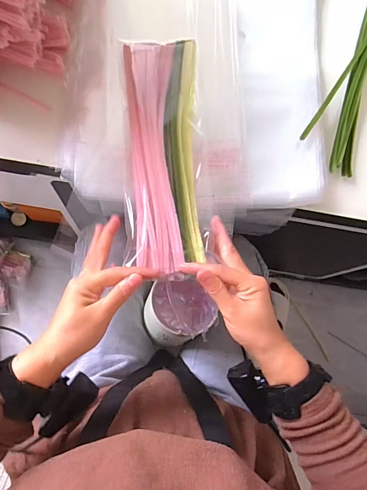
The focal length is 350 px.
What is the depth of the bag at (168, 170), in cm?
39.5
